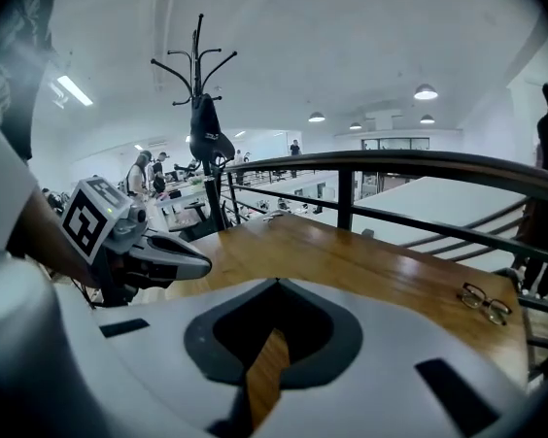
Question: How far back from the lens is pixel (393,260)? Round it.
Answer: approx. 33 cm

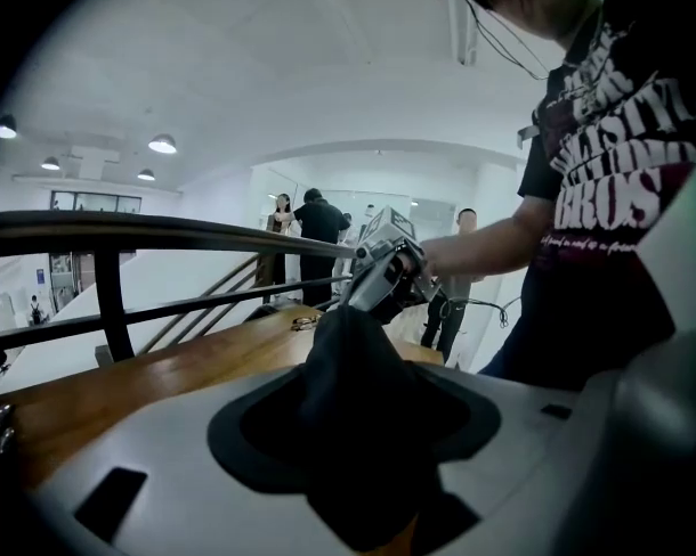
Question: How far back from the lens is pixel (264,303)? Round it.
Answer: approx. 240 cm

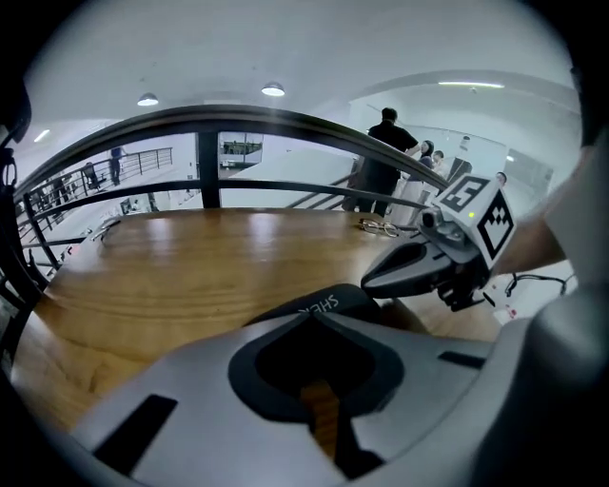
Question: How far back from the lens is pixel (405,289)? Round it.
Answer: approx. 13 cm

